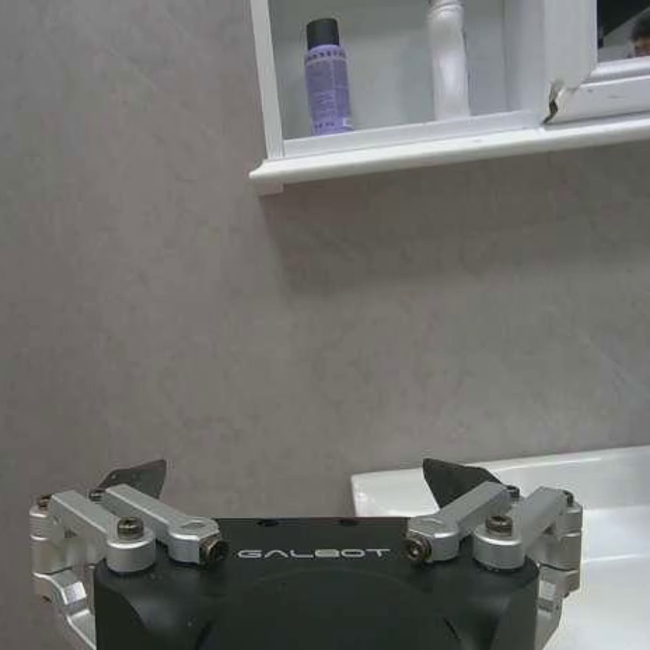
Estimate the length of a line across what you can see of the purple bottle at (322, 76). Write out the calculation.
True size ≈ 4.2 cm
Edges: (306, 78), (346, 74)
Size in pixels = √((346 - 306)² + (78 - 74)²) = 40 px
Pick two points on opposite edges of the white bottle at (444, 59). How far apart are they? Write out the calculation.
True size ≈ 3.3 cm
Edges: (431, 60), (465, 58)
Size in pixels = √((465 - 431)² + (60 - 58)²) = 34 px
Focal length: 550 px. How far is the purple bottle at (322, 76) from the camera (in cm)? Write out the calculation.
Distance = focal length × true size / size in pixels = 550 × 4.2 / 40 = 57.8 cm
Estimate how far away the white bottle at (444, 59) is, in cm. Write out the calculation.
Distance = focal length × true size / size in pixels = 550 × 3.3 / 34 = 53.4 cm
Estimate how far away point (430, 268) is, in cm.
67.2
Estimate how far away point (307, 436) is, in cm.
71.6
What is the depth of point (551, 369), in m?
0.688
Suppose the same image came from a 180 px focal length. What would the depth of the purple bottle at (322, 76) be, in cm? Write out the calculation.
Distance = focal length × true size / size in pixels = 180 × 4.2 / 40 = 18.9 cm
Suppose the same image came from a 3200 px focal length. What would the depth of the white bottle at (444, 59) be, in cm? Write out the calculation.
Distance = focal length × true size / size in pixels = 3200 × 3.3 / 34 = 310.6 cm
